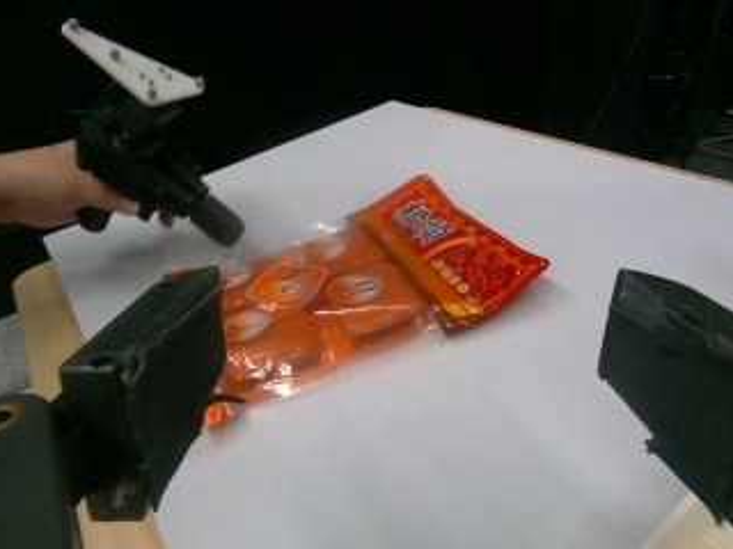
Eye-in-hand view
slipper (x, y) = Can't see any slipper.
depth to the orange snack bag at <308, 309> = 37 cm.
